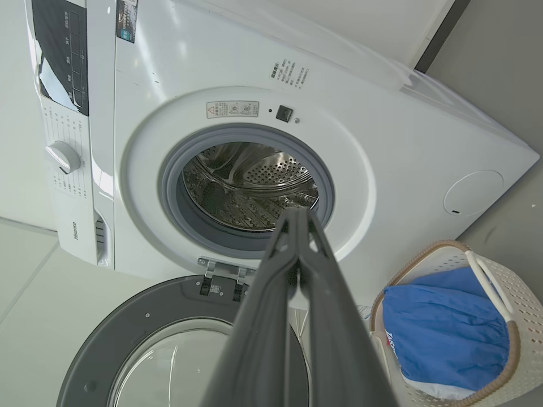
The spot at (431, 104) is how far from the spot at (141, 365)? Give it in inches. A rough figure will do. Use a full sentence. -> Measured point to point, the spot at (141, 365) and the spot at (431, 104) are 28 inches apart.
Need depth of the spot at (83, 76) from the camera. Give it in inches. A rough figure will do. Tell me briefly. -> The scene depth at the spot at (83, 76) is 16 inches.
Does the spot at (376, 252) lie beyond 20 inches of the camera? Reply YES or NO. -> YES.
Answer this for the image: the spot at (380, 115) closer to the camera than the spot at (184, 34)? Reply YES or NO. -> NO.
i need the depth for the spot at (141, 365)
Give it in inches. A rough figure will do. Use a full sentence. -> From where the picture was taken, the spot at (141, 365) is about 22 inches away.
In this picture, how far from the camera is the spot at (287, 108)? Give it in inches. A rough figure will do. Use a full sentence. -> From the lens, the spot at (287, 108) is about 17 inches away.
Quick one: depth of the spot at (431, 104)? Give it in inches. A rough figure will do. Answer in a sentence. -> The distance between the camera and the spot at (431, 104) comes out to 16 inches.
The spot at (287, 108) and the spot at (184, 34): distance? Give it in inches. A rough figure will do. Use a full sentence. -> The segment joining the spot at (287, 108) and the spot at (184, 34) has a length of 7 inches.
